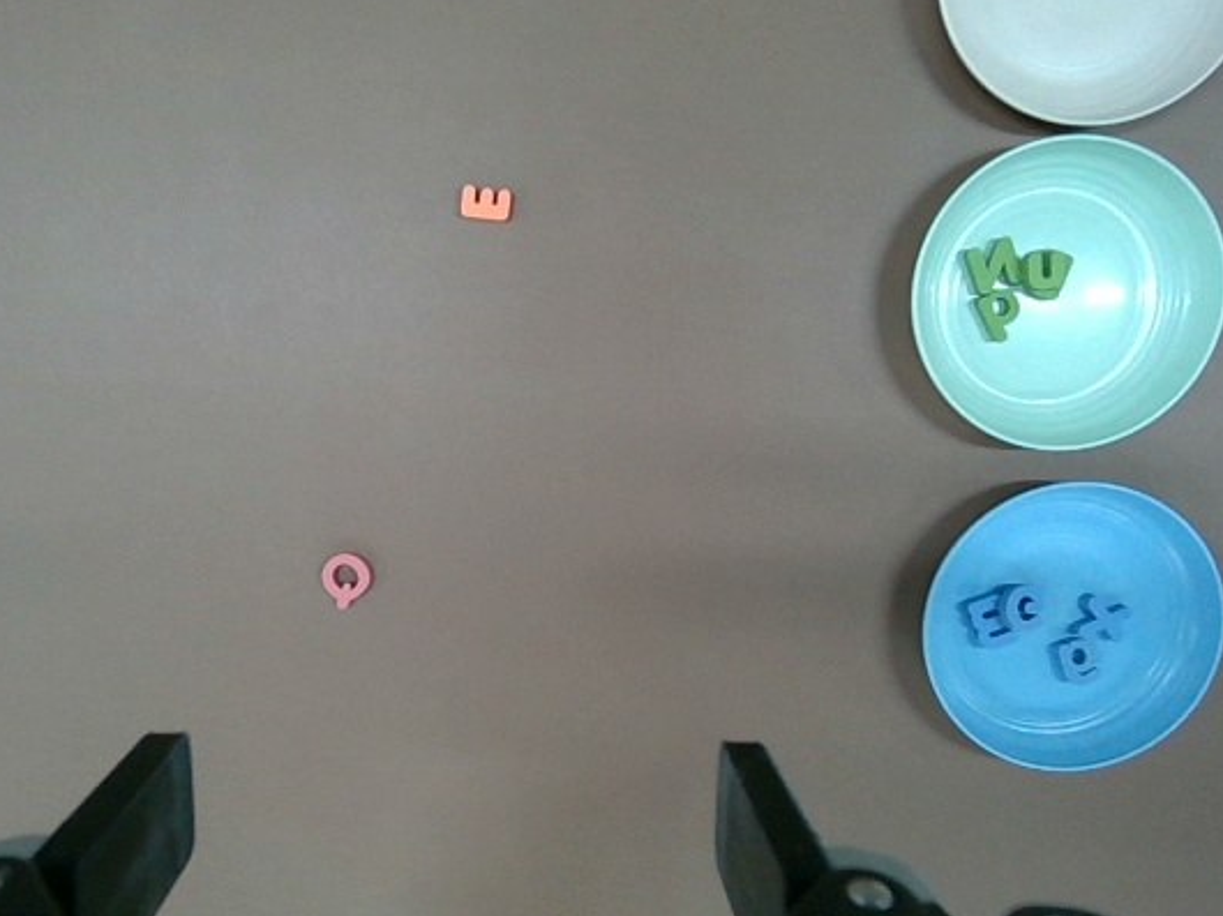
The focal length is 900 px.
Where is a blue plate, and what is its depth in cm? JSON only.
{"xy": [1062, 725], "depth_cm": 61.2}
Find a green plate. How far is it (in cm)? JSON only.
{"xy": [1138, 370], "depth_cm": 58.1}
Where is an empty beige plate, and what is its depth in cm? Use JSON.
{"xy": [1081, 21], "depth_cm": 56.6}
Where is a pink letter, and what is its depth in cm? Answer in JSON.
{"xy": [347, 580], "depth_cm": 62.2}
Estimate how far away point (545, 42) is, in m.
0.580
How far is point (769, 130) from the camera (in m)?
0.582
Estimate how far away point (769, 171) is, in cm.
58.5
